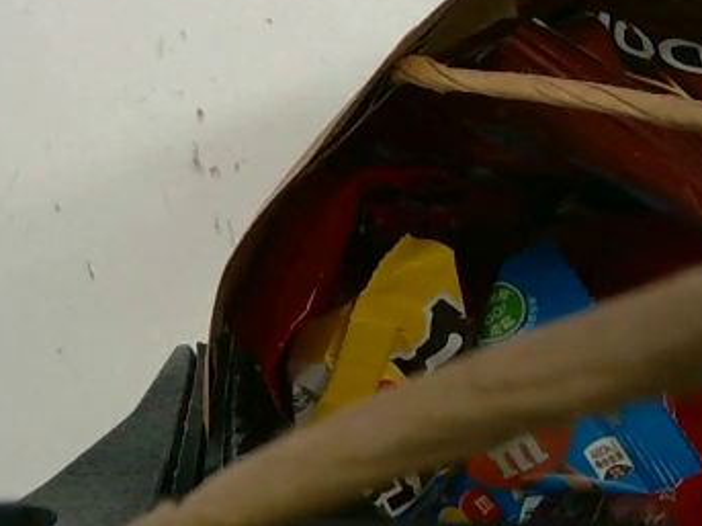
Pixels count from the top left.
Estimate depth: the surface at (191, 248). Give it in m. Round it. 0.47m.
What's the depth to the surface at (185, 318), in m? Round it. 0.46m.
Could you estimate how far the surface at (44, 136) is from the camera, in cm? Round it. 49cm.
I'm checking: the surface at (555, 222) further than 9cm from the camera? Yes.
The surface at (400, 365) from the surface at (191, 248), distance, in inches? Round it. 12in.
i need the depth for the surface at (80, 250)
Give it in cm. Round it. 48cm.
